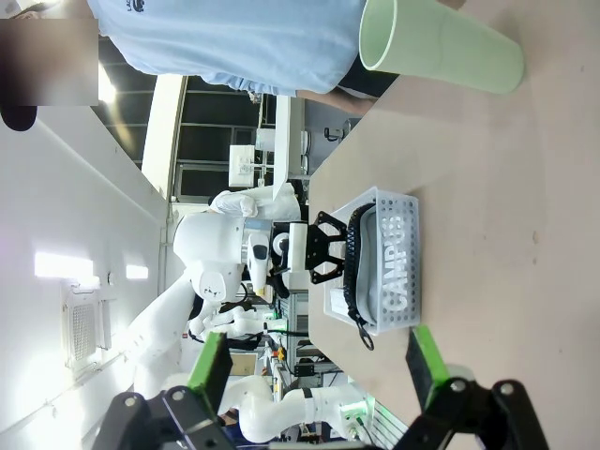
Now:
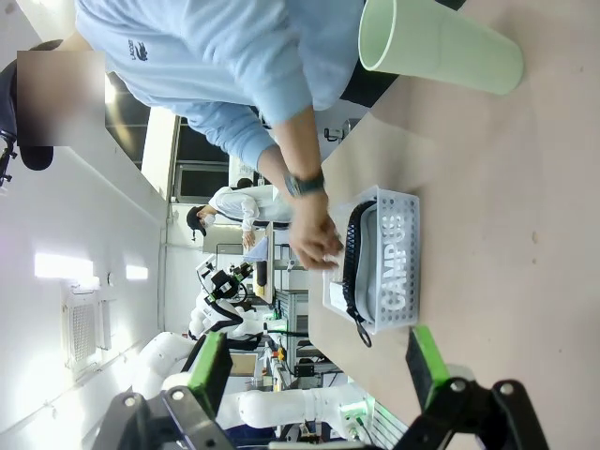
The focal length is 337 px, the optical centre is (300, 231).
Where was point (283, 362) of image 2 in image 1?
[283, 361]
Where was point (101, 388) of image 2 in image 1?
[101, 388]
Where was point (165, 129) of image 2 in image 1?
[165, 129]
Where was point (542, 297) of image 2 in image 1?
[542, 298]
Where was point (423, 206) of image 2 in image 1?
[422, 207]
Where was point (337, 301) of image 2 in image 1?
[337, 305]
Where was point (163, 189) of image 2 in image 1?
[163, 189]
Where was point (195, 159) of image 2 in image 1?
[195, 159]
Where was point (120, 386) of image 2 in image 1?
[120, 386]
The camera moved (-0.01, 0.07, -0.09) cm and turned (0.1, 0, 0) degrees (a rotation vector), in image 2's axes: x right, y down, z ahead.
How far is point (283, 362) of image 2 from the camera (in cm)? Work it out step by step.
In image 1: (283, 361)
Lens distortion: too large to triangulate
Depth by eye ≈ 236.3 cm
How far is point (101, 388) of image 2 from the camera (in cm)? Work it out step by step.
In image 1: (101, 388)
Lens distortion: too large to triangulate
Depth by eye ≈ 285.2 cm
